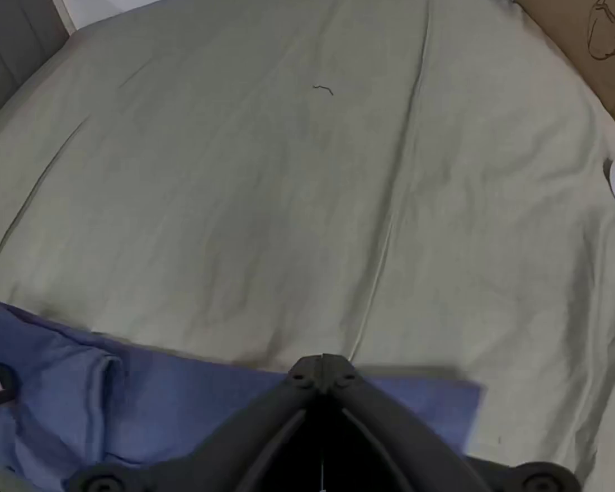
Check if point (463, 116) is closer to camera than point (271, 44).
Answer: yes
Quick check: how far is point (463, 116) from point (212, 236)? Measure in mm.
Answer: 322
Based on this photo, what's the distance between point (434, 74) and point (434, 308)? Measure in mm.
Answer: 339
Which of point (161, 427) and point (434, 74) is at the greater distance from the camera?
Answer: point (434, 74)
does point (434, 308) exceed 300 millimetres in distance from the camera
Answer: no
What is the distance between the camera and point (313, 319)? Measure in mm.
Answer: 241
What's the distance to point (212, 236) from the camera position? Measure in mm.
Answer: 284
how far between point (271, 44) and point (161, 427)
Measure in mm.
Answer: 538
